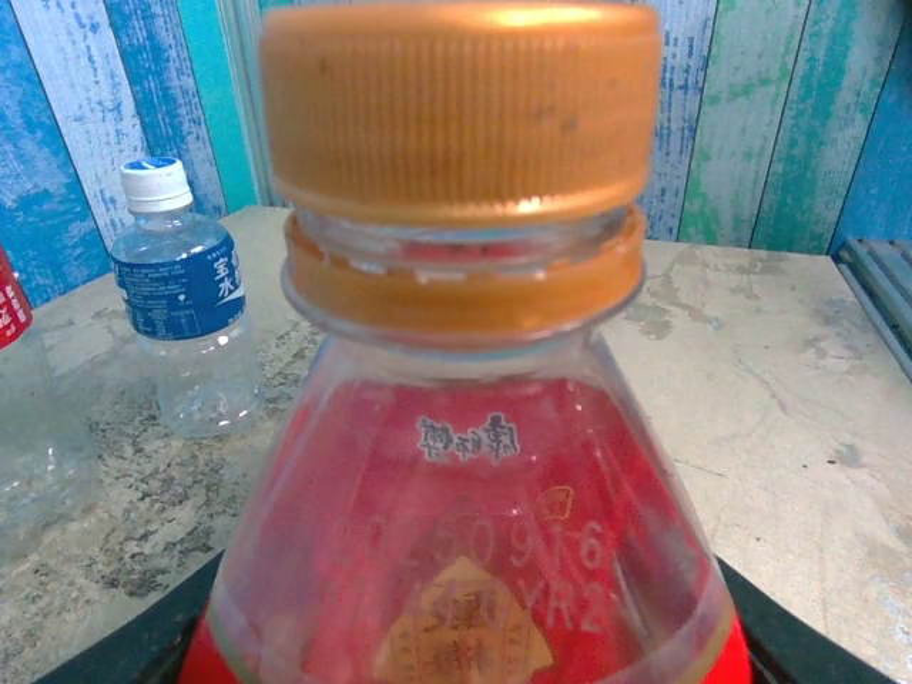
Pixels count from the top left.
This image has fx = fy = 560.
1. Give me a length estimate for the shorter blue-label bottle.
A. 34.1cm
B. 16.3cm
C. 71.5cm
B. 16.3cm
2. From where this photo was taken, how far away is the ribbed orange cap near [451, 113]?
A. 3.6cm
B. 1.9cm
A. 3.6cm
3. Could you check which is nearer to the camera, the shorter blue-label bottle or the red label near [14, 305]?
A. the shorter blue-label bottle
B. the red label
B. the red label
